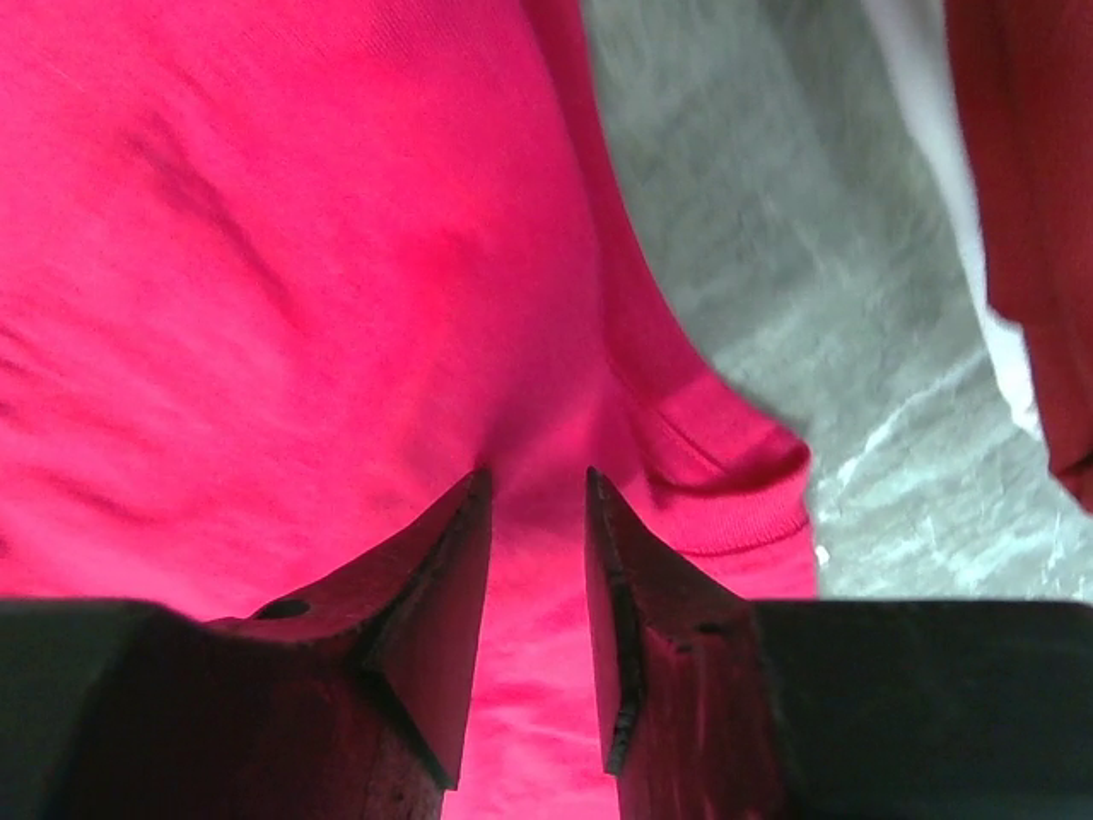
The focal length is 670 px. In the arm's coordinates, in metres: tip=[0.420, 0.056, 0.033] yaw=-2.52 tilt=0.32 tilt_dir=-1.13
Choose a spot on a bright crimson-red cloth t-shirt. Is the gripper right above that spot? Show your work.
Bright crimson-red cloth t-shirt: pixel (325, 272)
Where the gripper would land: (535, 453)
Offset right in the picture: about -0.041 m
Offset up in the picture: about 0.047 m
Picture right, in the arm's axes = (cos(yaw), sin(yaw)) = (cos(-2.52), sin(-2.52)) = (-0.813, -0.582)
Picture up, in the arm's axes = (-sin(yaw), cos(yaw)) = (0.582, -0.813)
Move = offset right * picture right + offset up * picture up = -0.041 * (-0.813, -0.582) + 0.047 * (0.582, -0.813) = (0.061, -0.014) m
Target = tip + move = (0.420, 0.056) + (0.061, -0.014) = (0.481, 0.042) m
Length of the move = sqrt(0.061^2 + (-0.014)^2) = 0.063 m
Lined up (within 0.02 m)? 0.063 >= 0.02, so no
